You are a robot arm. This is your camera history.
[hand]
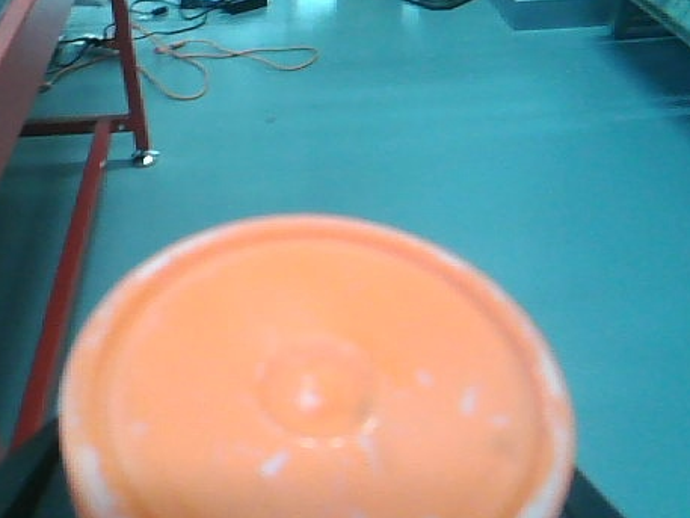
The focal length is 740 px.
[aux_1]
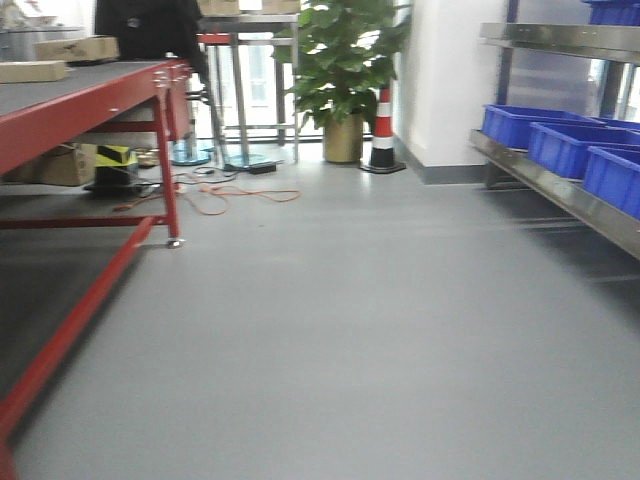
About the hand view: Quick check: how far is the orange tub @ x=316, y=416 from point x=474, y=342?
20mm
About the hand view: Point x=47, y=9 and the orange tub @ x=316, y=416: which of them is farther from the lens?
point x=47, y=9
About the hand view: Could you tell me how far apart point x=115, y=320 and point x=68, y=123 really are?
2012mm
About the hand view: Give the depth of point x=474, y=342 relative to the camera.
85mm
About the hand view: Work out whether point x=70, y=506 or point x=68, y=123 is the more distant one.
point x=68, y=123
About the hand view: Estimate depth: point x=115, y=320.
83mm
